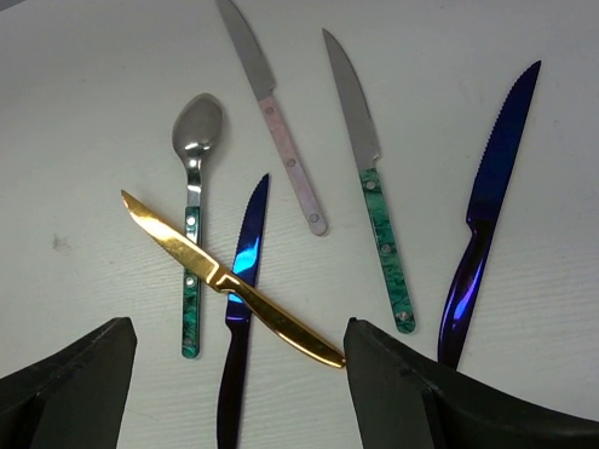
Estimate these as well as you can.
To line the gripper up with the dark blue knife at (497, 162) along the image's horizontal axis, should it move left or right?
right

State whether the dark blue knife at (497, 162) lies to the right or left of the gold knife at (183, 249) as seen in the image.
right

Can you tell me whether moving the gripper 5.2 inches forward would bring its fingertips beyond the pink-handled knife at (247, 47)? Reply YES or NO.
NO

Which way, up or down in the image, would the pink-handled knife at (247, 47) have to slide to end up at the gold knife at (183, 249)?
down

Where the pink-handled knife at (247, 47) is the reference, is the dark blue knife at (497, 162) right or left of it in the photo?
right

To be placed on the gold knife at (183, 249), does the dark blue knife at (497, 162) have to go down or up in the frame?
down

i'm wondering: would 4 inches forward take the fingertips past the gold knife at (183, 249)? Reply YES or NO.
NO

